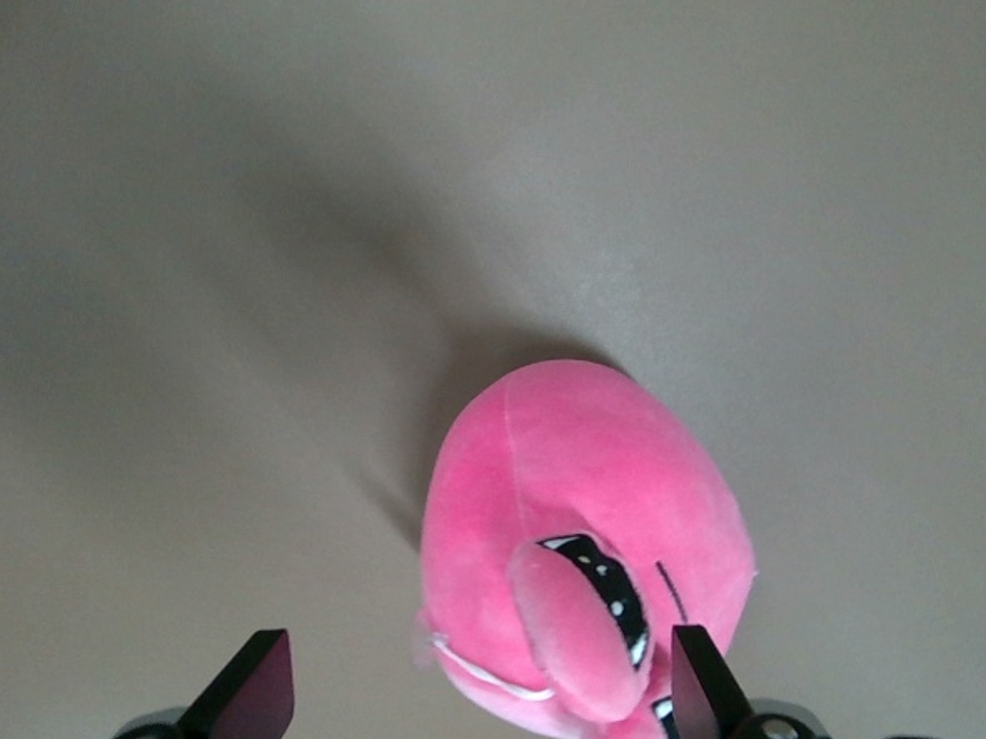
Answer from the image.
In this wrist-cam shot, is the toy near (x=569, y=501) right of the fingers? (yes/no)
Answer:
Yes.
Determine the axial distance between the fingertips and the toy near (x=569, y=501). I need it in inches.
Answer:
Around 3.3in forward.
